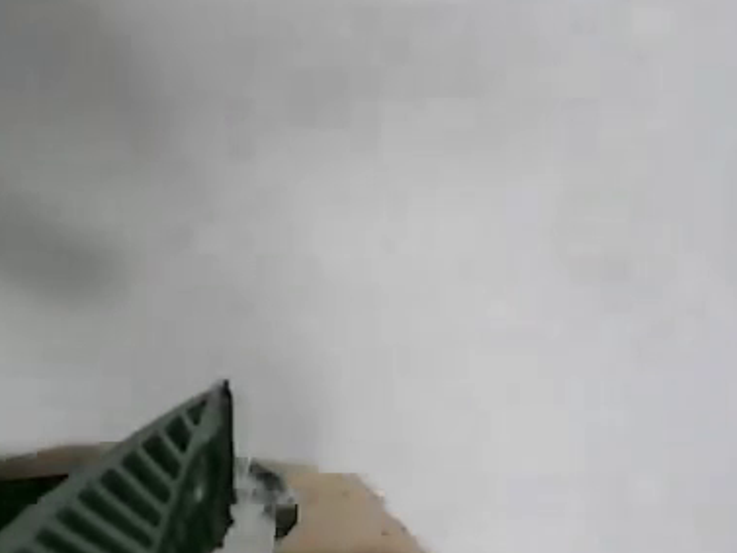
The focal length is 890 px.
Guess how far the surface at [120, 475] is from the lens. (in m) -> 0.106
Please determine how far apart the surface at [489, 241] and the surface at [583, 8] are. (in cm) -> 4.1
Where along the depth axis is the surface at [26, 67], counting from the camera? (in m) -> 0.108
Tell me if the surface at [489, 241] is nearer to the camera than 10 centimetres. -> No
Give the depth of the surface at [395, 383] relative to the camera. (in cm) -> 16.7
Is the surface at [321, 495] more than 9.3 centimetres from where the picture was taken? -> Yes
